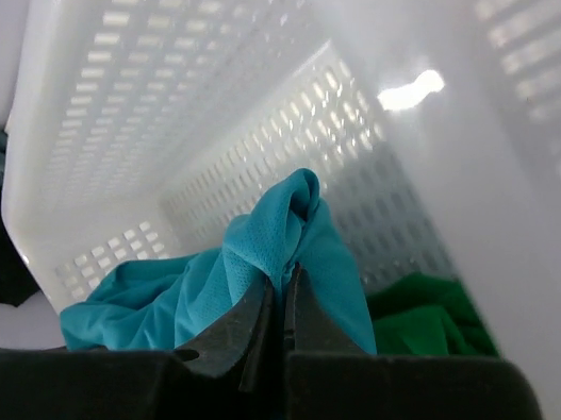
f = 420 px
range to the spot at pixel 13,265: 796 millimeters
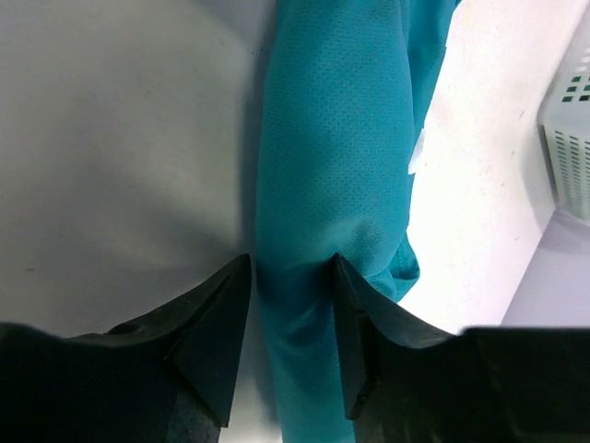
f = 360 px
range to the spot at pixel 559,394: 30 millimeters
